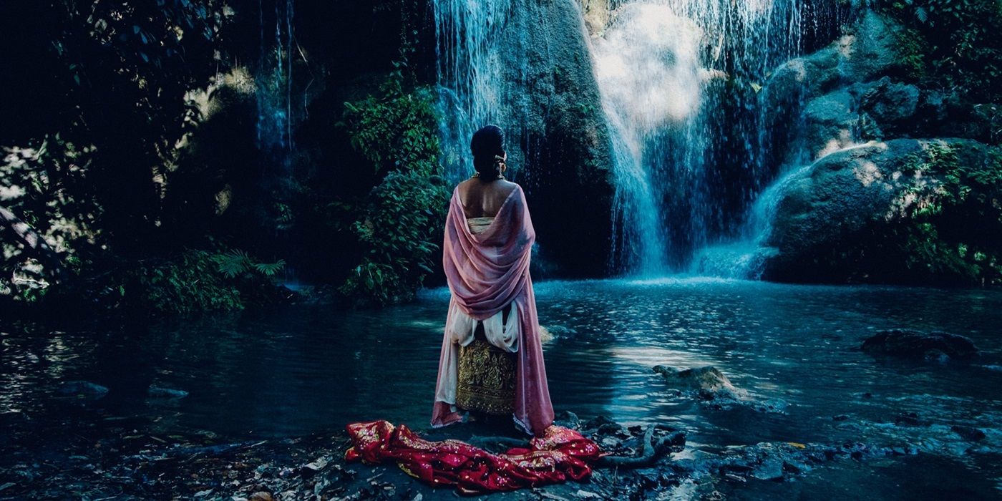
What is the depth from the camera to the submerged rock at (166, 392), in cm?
603.1
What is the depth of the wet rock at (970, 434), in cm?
505.5
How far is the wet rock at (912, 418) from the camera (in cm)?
541.0
